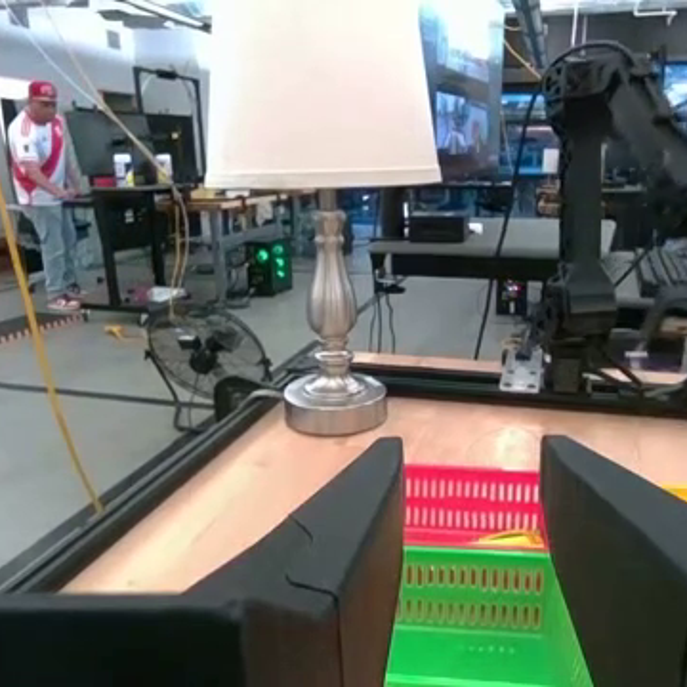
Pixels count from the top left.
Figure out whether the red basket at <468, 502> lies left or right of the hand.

Right.

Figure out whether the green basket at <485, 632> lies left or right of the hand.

Right.

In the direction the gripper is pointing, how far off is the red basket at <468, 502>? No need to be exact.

14 in.

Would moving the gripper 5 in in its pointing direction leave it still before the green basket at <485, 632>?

Yes.

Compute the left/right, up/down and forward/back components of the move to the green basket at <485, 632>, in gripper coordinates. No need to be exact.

2 in to the right, 10 in down, 9 in forward.

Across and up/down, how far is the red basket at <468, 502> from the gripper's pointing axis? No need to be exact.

2 in to the right, 10 in down.

